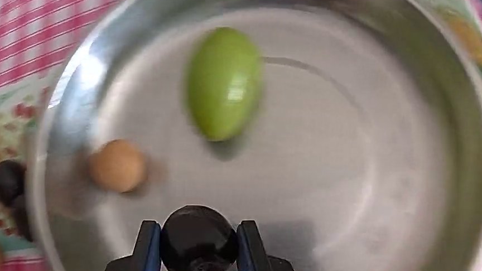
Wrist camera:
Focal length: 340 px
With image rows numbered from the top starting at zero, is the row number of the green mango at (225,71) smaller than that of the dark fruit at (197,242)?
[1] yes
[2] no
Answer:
[1]
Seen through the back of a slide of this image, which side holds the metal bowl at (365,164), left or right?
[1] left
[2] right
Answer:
[1]
